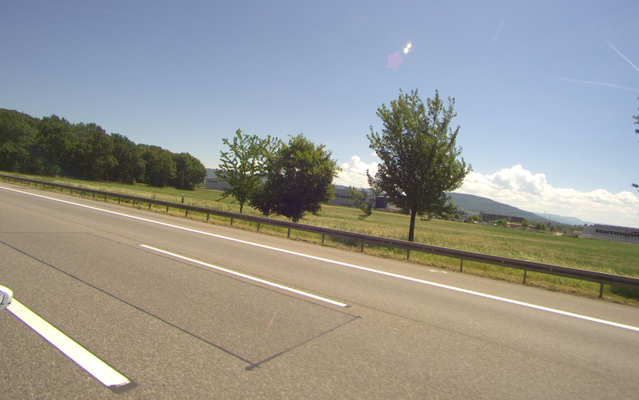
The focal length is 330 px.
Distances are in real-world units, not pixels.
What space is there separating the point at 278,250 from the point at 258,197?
1337 cm

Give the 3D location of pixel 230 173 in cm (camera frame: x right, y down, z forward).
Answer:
(-696, -264, 2528)

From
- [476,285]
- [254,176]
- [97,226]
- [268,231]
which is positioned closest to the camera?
[476,285]

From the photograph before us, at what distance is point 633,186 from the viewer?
42.3 ft

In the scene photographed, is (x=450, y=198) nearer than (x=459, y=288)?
No

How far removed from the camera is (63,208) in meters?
15.6

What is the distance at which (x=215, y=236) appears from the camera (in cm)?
1288

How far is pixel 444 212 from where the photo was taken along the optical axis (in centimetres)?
1814

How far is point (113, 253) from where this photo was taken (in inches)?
279

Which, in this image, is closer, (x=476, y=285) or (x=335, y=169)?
(x=476, y=285)

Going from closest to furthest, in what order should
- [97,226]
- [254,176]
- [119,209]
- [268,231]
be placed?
[97,226] → [268,231] → [119,209] → [254,176]

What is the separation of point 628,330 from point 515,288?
3300mm

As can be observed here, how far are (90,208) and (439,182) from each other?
62.0 feet

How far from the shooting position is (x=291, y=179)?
2179 cm

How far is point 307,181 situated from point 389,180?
553cm

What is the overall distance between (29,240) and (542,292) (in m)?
13.0

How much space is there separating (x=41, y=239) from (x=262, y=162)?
17750mm

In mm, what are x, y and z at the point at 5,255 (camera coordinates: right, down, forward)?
(-5490, 785, 5723)

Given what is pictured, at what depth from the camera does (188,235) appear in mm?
11517

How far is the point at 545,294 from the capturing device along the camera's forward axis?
357 inches

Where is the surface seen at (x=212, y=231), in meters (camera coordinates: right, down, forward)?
(-4.63, 0.93, 14.08)

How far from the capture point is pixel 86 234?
9.15m
